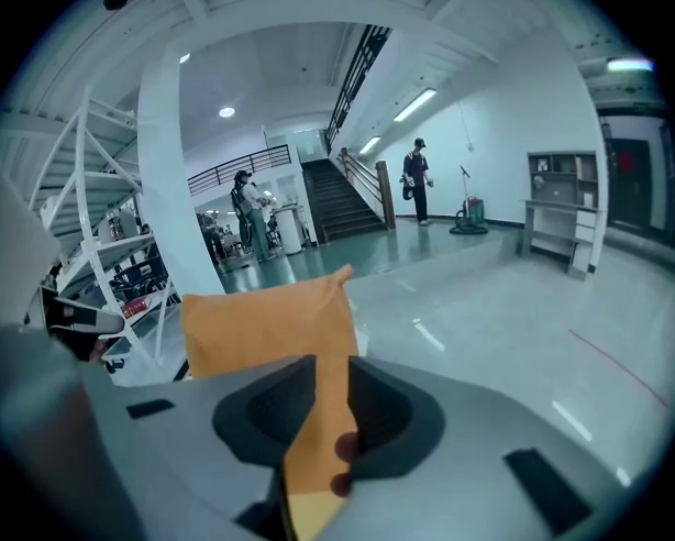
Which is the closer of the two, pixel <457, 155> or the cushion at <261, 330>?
the cushion at <261, 330>
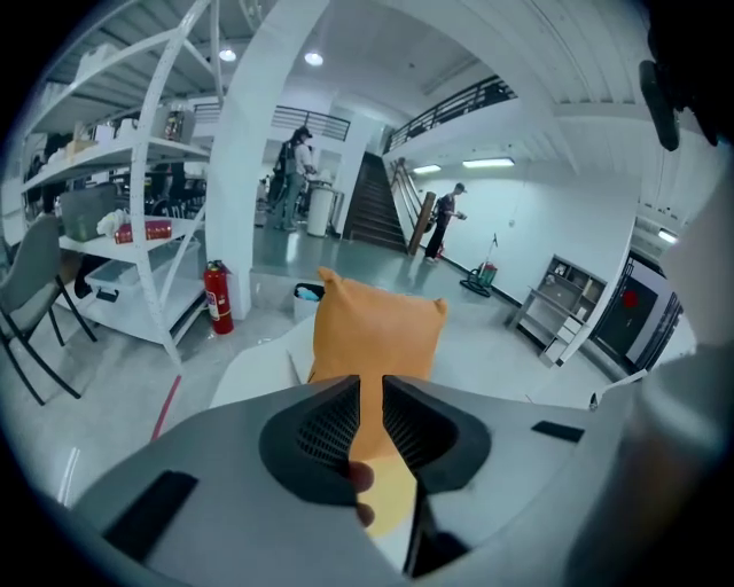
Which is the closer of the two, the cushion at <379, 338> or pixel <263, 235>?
the cushion at <379, 338>
